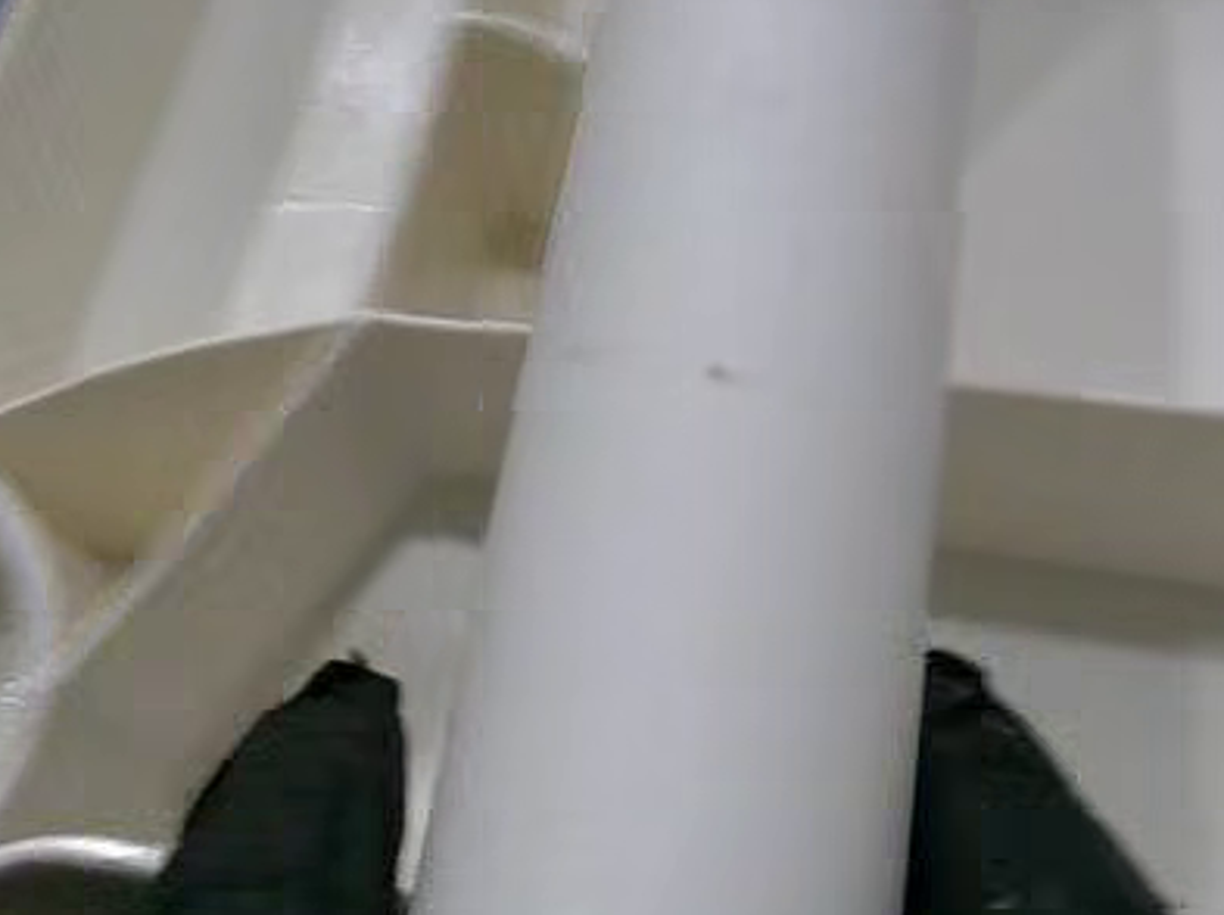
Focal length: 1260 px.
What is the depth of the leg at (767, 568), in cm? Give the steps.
Real size ≈ 2.8 cm
Endpoints: (488, 544), (925, 583)
Apparent size = √((925 − 488)² + (583 − 544)²) = 439 px
Depth = focal length × real size ÷ apparent size = 1260 × 2.8 ÷ 439 = 8.0 cm
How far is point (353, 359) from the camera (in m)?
0.115
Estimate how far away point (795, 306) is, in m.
0.082
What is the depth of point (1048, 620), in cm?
12.0
